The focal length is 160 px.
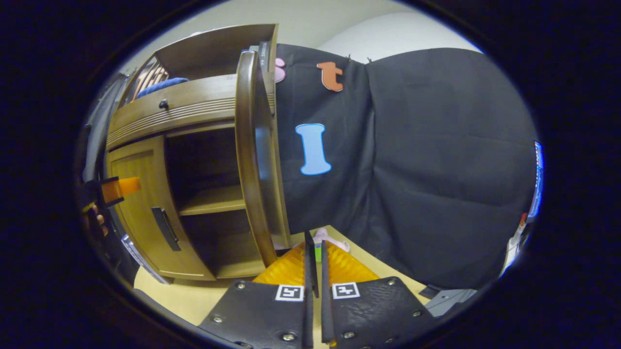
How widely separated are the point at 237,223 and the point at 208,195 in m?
0.283

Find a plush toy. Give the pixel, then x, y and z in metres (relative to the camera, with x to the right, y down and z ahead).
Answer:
(322, 235), at (0.059, 0.320, 0.710)

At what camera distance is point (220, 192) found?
0.460 m

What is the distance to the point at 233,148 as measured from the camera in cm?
55.7

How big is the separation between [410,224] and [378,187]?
14.23 inches

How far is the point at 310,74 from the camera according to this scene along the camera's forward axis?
0.758 metres

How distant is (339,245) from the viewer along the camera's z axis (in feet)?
1.967

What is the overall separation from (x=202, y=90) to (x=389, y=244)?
1423mm

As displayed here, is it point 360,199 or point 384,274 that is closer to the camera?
point 384,274

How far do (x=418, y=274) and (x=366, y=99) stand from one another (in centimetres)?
148.6

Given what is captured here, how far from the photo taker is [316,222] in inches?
36.82

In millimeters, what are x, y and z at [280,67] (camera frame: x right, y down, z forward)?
(-174, -737, 686)

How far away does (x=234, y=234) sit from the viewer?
0.626m

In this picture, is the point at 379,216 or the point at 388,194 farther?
the point at 379,216

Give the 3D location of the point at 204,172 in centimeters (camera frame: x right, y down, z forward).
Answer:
(-42.7, -2.8, 52.1)

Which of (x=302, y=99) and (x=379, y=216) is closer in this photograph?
(x=302, y=99)

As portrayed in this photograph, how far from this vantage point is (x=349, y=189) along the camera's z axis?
0.975m

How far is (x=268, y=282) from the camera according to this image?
0.241 ft
